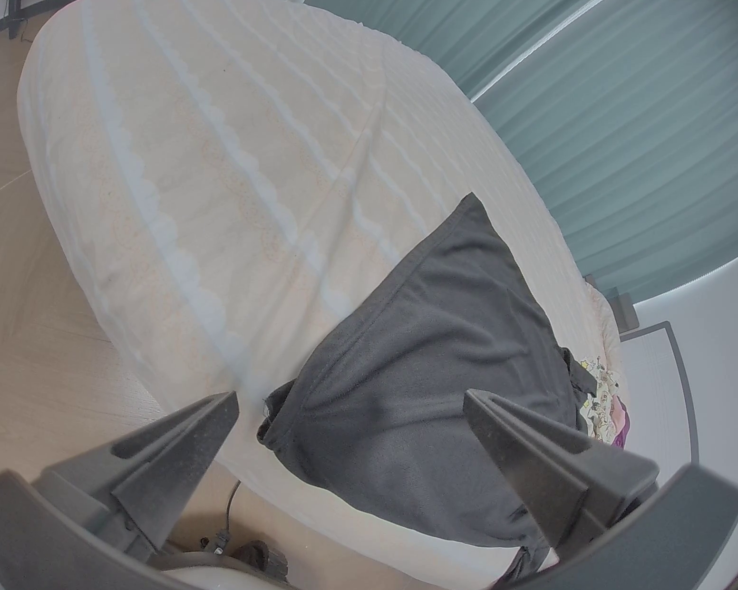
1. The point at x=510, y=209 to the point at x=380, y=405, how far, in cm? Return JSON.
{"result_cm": 58.4}
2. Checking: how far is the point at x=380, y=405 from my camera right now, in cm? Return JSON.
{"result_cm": 15.6}
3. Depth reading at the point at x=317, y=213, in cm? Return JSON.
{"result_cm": 17.7}
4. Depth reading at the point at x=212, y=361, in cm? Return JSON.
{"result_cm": 11.6}
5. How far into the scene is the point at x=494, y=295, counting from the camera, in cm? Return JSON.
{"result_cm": 30.4}
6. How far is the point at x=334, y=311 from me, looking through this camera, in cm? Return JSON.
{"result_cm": 16.6}
